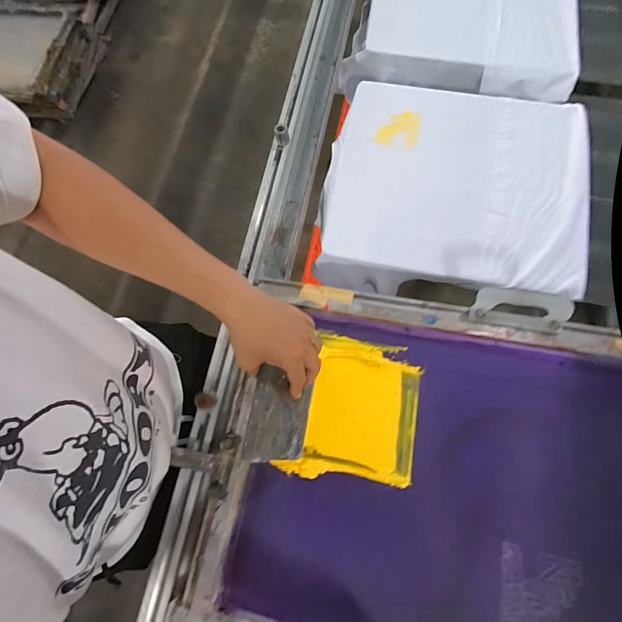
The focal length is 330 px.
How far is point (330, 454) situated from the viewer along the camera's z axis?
482 millimetres

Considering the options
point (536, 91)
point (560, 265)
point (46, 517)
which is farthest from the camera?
point (536, 91)

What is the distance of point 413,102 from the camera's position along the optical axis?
680mm

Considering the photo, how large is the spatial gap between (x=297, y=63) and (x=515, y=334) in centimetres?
67.0

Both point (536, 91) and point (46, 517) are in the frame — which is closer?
point (46, 517)

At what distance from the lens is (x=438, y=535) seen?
17.70 inches

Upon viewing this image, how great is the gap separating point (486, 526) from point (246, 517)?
0.325 metres

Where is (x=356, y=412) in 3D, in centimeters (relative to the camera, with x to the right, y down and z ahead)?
(6.7, 15.0, 49.7)

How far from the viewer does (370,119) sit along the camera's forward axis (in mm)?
673

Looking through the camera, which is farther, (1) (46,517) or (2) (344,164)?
(2) (344,164)

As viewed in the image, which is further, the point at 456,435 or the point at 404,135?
the point at 404,135

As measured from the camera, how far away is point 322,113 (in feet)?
2.208

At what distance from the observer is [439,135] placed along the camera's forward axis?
662mm

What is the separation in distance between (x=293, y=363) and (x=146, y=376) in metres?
0.174

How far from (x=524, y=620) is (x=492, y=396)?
10.17 inches

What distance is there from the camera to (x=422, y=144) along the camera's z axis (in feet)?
2.179

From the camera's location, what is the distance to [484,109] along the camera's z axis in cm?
67.3

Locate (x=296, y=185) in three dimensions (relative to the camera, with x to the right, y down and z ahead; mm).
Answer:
(-27, -237, 633)

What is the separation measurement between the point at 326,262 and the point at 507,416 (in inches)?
14.55

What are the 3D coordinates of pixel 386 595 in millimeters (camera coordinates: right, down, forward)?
(99, 371, 436)

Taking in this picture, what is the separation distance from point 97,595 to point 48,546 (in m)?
1.187

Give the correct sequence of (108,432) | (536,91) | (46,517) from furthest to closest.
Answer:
(536,91) → (108,432) → (46,517)

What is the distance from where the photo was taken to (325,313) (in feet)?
1.748
